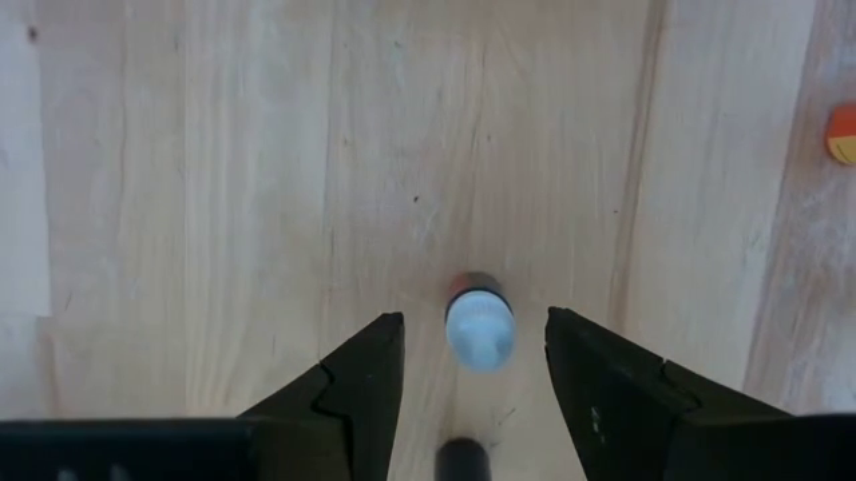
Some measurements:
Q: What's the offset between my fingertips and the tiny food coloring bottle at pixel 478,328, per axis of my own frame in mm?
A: right by 1 / down by 0 / back by 3
